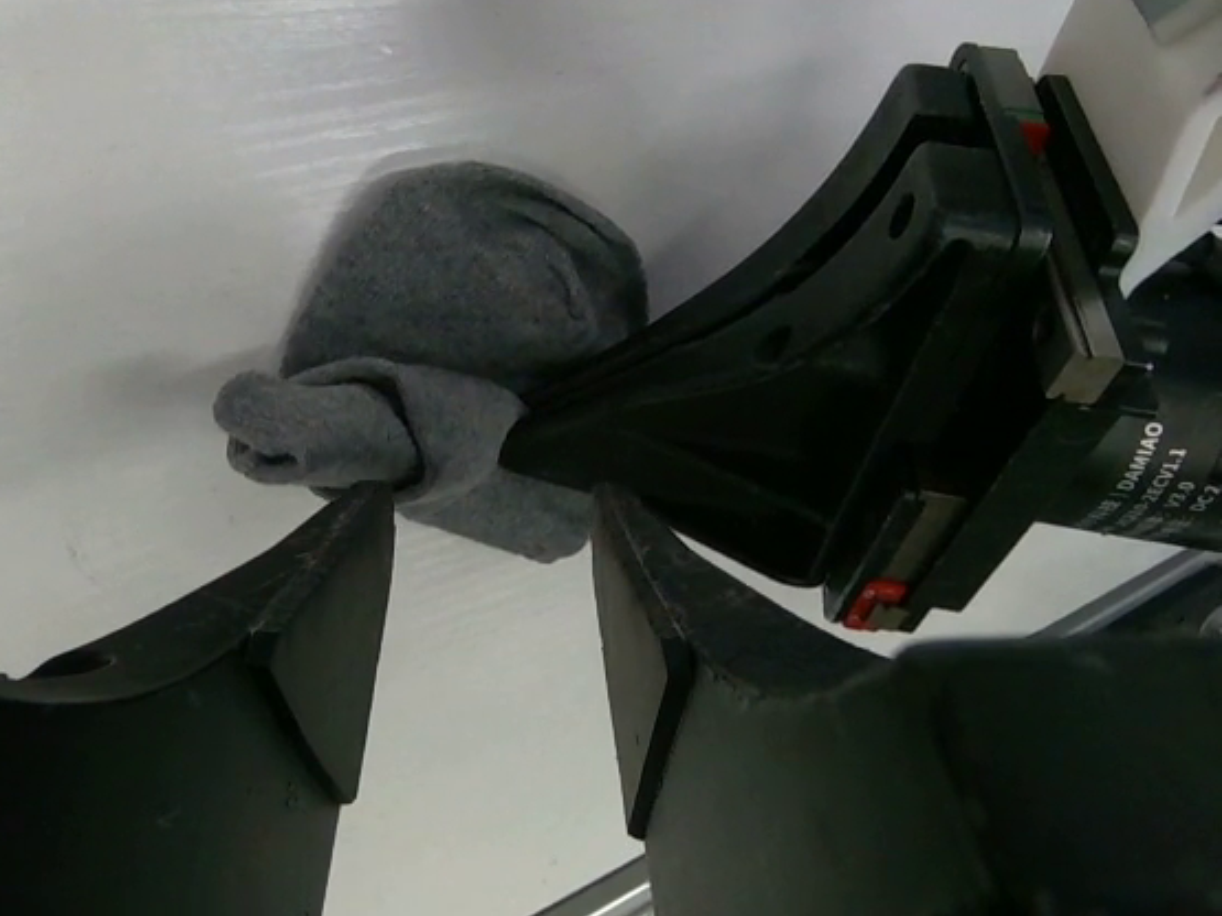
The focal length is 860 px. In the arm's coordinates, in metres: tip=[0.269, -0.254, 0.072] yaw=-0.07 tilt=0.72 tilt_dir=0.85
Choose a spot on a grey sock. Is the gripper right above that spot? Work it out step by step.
Grey sock: at (470, 280)
Where the gripper would land: (414, 430)
Error right in the picture ≈ 0.020 m
Error up in the picture ≈ 0.026 m
Picture right, in the arm's axes = (cos(yaw), sin(yaw)) = (cos(-0.07), sin(-0.07)) = (0.998, -0.070)
Picture up, in the arm's axes = (-sin(yaw), cos(yaw)) = (0.070, 0.998)
Move = error right * picture right + error up * picture up = 0.020 * (0.998, -0.070) + 0.026 * (0.070, 0.998) = (0.022, 0.025) m
Target = tip + move = (0.269, -0.254) + (0.022, 0.025) = (0.291, -0.229) m
Length of the move = sqrt(0.022^2 + 0.025^2) = 0.033 m
Lined up (within 0.02 m)? 0.033 >= 0.02, so no
